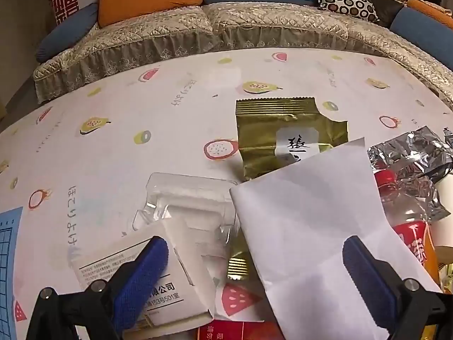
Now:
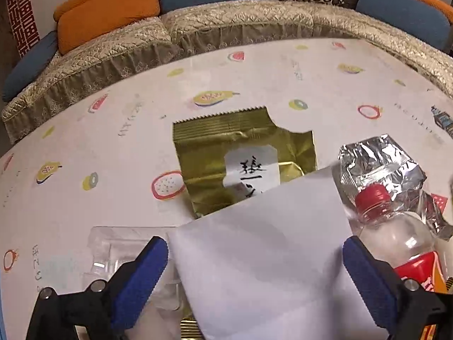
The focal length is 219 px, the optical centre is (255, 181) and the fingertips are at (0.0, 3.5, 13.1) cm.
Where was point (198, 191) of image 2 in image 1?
[250, 158]
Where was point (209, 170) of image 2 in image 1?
[262, 141]
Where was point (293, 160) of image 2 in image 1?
[330, 142]
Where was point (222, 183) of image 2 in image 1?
[273, 152]
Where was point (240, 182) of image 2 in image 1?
[289, 153]
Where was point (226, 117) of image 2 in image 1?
[281, 102]
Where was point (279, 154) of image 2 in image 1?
[320, 136]
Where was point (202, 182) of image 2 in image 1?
[255, 151]
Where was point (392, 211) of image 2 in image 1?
[397, 189]
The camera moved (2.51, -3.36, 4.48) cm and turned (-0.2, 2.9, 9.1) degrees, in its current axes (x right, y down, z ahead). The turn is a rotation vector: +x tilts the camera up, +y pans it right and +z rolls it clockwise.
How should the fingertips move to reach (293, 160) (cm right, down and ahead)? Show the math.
Match in image 1: (330, 142)
Lens distortion: too large to triangulate
Estimated depth ≈ 15.4 cm
Right of the camera = (x - centre x) · depth / focal length = (293 - 255) · 15.4 / 219 = 2.7 cm
Down from the camera = (y - centre y) · depth / focal length = (160 - 181) · 15.4 / 219 = -1.5 cm
Offset = (right, down, depth) - fingertips = (2.7, -1.5, 15.4) - (0.0, 3.5, 13.1) = (2.7, -5.0, 2.3) cm
Would the fingertips close on that exact spot? no
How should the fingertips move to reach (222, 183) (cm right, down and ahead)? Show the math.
Match in image 1: (273, 152)
Lens distortion: small
Without the rotation = (273, 152) rotated by (0.2, -2.9, -9.1) degrees = (257, 150)
Parallax in x = 257 - 222 = 35 px
Pixels from centre = 257 - 255 = 2 px
Depth = (focal length · move right - pixels from centre · move ahead) / parallax = (219 · 2.51 - 2 · 4.48) / 35 = (549.69 - 8.96) / 35 = 540.73 / 35 = 15.4 cm
Right of the camera = (x - centre x) · depth / focal length = (222 - 255) · 15.4 / 219 = -2.3 cm
Down from the camera = (y - centre y) · depth / focal length = (183 - 181) · 15.4 / 219 = 0.1 cm
Offset = (right, down, depth) - fingertips = (-2.3, 0.1, 15.4) - (0.0, 3.5, 13.1) = (-2.3, -3.4, 2.3) cm
Would the fingertips close on that exact spot? no
